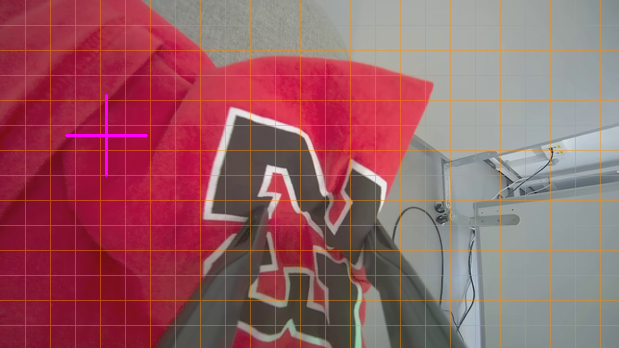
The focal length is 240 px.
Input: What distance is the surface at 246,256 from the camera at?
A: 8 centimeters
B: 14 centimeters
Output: A
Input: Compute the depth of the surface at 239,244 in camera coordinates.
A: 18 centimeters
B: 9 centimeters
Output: B
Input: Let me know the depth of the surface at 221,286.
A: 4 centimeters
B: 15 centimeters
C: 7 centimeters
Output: C
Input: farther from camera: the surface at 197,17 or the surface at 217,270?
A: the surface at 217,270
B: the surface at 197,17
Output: B
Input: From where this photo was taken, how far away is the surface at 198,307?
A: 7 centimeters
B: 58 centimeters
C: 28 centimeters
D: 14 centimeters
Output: A
